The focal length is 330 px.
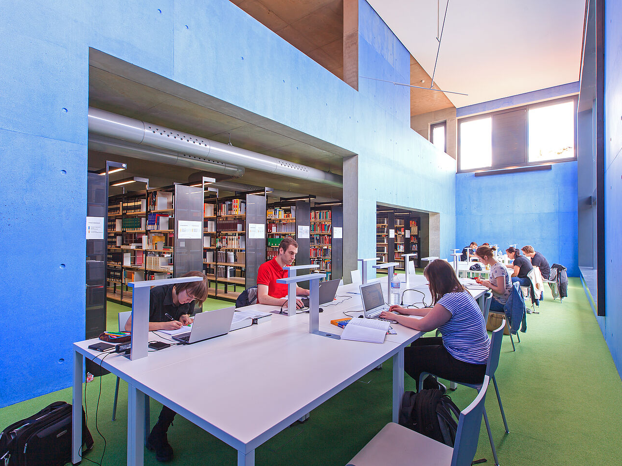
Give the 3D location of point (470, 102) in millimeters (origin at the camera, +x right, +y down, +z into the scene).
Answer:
(5760, -4688, 11625)

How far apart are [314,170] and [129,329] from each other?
5746 mm

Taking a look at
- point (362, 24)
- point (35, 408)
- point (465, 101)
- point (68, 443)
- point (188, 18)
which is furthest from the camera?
point (465, 101)

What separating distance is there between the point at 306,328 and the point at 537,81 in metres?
11.7

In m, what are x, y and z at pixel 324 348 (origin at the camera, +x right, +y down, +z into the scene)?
(0.09, 0.69, 1.98)

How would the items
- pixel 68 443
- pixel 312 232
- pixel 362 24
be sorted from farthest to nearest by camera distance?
pixel 312 232
pixel 362 24
pixel 68 443

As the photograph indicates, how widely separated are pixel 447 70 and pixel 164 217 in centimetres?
852

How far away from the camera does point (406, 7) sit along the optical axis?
6.91 meters

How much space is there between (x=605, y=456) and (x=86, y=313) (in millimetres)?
4981

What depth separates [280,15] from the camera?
707 cm

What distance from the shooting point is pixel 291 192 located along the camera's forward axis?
12.7 m

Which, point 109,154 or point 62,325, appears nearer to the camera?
point 62,325

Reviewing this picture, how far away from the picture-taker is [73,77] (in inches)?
117

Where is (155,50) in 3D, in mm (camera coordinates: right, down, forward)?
(-1586, -1875, 3478)

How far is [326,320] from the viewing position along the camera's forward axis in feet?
8.89

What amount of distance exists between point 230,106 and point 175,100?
777mm

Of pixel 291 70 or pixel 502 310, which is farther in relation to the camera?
pixel 291 70

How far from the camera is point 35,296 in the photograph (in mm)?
2778

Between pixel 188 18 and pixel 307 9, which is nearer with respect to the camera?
pixel 188 18

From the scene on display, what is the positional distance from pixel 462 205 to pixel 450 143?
7.92 ft

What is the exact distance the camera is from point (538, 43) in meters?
8.03

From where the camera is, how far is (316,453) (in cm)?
208

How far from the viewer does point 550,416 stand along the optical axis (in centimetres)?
248
